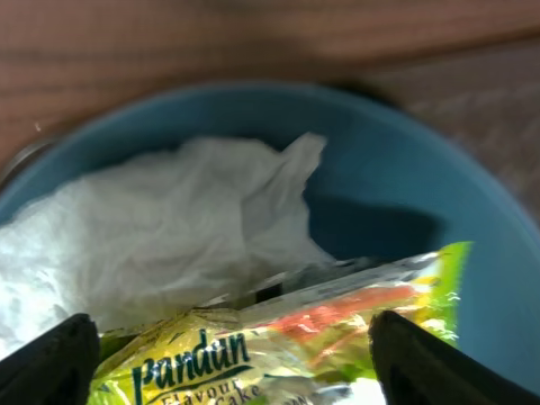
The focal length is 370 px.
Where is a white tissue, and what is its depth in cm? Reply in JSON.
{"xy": [169, 230], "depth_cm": 11.8}
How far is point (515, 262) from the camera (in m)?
0.113
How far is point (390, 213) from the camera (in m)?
0.134
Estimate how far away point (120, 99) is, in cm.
16.9
